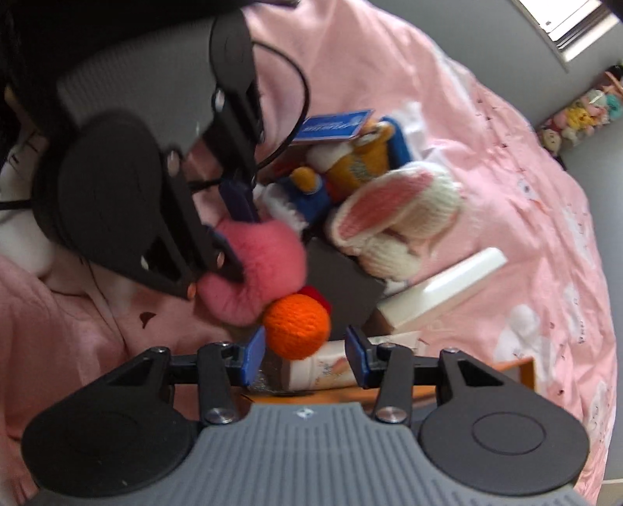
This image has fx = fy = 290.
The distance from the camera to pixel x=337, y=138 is 17.7 centimetres.
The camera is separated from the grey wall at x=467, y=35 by 97.3 centimetres.
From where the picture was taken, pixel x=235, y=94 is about 12.2 centimetres away.
